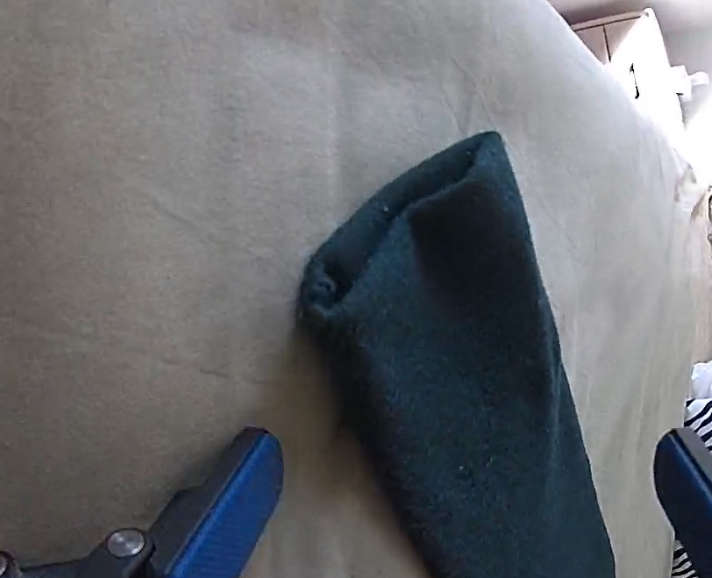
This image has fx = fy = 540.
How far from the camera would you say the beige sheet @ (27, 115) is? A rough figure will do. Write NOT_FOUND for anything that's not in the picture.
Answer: 7 cm
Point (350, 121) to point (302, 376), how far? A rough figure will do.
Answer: 6 cm
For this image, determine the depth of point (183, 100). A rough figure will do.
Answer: 10 cm
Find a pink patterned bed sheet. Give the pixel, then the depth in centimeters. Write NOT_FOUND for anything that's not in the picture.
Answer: NOT_FOUND
